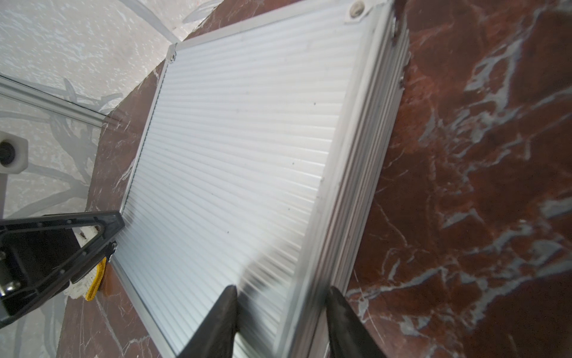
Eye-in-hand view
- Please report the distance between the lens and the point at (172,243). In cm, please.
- 13.6 cm
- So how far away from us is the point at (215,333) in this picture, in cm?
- 6.7 cm
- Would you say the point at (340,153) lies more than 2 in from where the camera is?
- yes
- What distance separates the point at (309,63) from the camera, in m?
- 0.098 m
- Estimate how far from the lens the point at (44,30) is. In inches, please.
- 14.0 in
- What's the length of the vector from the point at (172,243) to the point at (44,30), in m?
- 0.500 m
